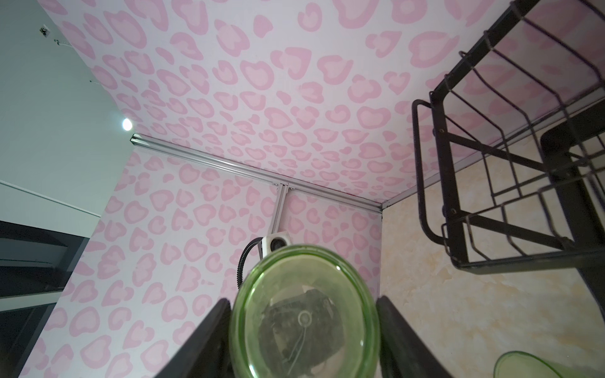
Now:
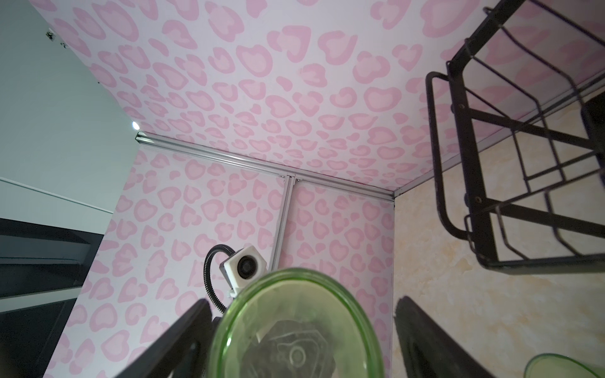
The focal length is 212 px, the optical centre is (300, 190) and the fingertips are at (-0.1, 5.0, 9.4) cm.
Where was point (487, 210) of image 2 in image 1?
[460, 220]
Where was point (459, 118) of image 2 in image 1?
[439, 140]
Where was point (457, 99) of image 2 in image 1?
[438, 124]
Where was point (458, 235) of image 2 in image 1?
[436, 241]
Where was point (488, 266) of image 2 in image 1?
[459, 267]
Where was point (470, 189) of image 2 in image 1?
[447, 202]
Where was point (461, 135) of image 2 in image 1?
[441, 156]
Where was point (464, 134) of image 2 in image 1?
[443, 155]
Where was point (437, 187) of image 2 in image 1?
[419, 199]
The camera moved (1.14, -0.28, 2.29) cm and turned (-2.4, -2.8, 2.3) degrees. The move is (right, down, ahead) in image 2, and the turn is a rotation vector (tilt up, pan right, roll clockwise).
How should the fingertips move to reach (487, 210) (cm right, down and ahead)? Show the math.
Same point in image 1: (460, 220)
Lens distortion: small
With the camera's turn undone = (460, 220) rotated by (2.4, 2.8, -2.3) degrees = (477, 205)
Parallax in x = 477 − 487 = -10 px
Pixels from centre = 477 − 300 = 177 px
Depth = (focal length × move right − pixels from centre × move ahead) ÷ parallax = (212 × 1.14 − 177 × 2.29) ÷ (-10) = (241.68 − 405.33) ÷ (-10) = -163.65 ÷ (-10) = 16.4 cm
Right of the camera = (x − centre x) × depth ÷ focal length = (487 − 300) × 16.4 ÷ 212 = 14.5 cm
Down from the camera = (y − centre y) × depth ÷ focal length = (210 − 190) × 16.4 ÷ 212 = 1.5 cm
Offset = (right, down, depth) − fingertips = (14.5, 1.5, 16.4) − (-0.1, 5.0, 9.4) = (14.6, -3.5, 7.0) cm
Would the fingertips close on that exact spot? no
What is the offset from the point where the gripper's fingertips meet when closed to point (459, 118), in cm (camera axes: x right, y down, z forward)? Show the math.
Same point in image 1: (439, 140)
Lens distortion: small
With the camera's turn undone = (439, 140) rotated by (2.4, 2.8, -2.3) degrees = (454, 123)
Parallax in x = 454 − 459 = -5 px, too small to triangulate
Estimated depth ≈ 20.6 cm
Right of the camera ≈ 15.5 cm
Down from the camera ≈ -6.6 cm
Offset = (right, down, depth) − fingertips = (15.5, -6.6, 20.6) − (-0.1, 5.0, 9.4) = (15.6, -11.6, 11.2) cm
Would the fingertips close on that exact spot? no
